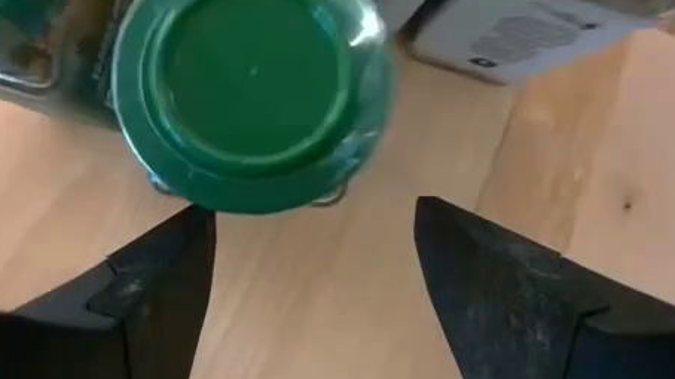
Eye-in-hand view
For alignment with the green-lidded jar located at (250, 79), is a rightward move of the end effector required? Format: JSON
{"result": false}
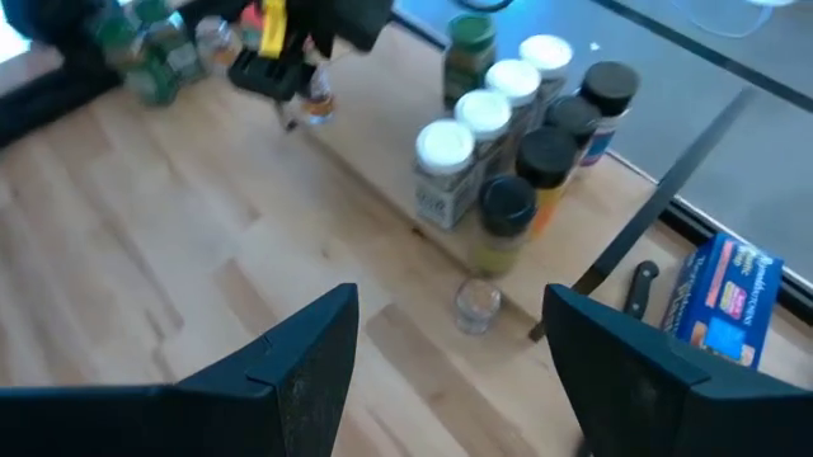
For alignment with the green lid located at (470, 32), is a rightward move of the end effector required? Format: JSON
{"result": true}
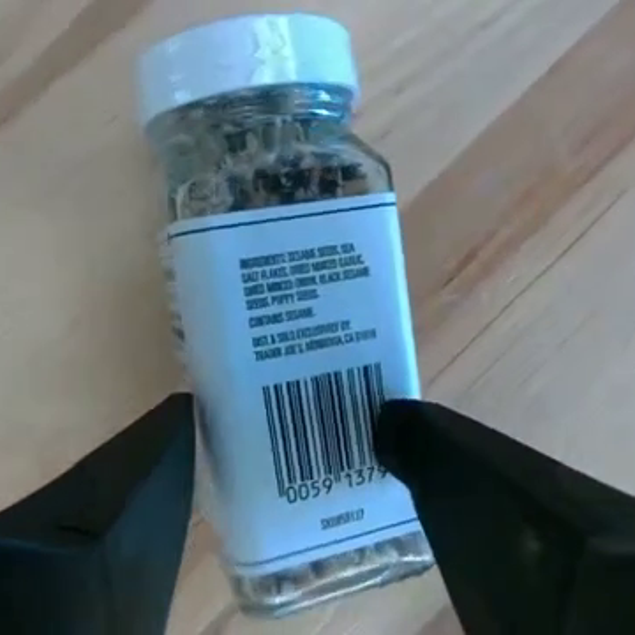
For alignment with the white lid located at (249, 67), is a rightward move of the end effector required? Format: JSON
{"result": false}
